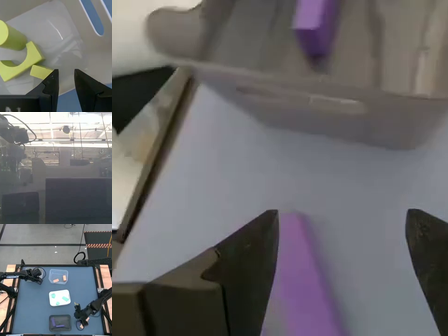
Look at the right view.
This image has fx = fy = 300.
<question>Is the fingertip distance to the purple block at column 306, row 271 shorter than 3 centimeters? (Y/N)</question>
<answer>N</answer>
